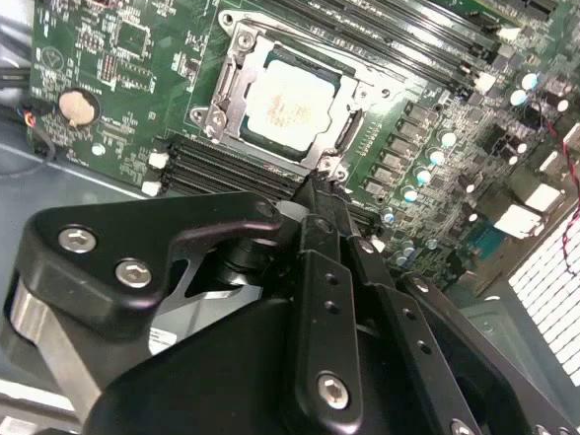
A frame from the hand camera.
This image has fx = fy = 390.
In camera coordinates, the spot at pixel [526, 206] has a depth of 0.224 m.
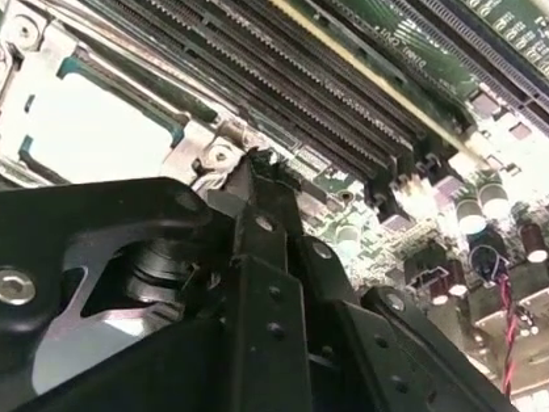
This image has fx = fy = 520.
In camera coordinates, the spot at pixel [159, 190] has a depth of 0.108 m.
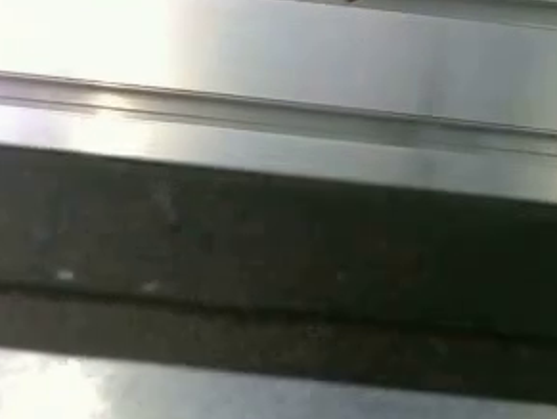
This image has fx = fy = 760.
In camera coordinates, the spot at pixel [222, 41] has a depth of 0.223 m.
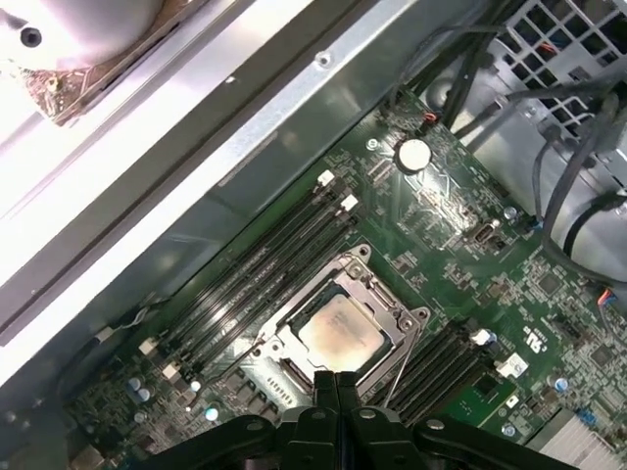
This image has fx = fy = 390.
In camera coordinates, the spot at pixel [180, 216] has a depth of 0.103 m.
